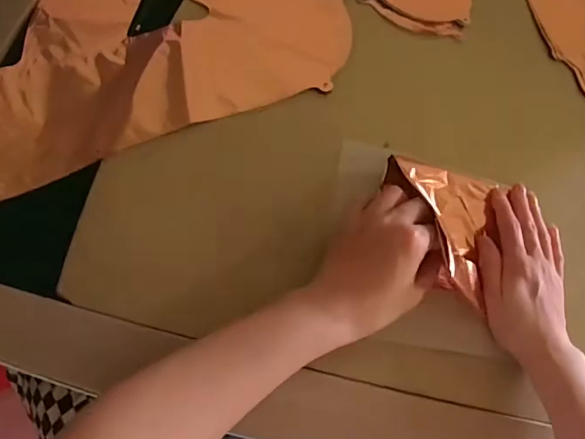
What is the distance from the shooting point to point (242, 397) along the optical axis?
32.9cm

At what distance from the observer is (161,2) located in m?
0.459

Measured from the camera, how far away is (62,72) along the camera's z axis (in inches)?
16.44

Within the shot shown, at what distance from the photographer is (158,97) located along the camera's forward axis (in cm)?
42.7

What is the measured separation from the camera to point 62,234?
0.381 metres

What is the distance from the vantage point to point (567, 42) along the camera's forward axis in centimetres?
56.1

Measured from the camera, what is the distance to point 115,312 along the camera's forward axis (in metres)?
0.350
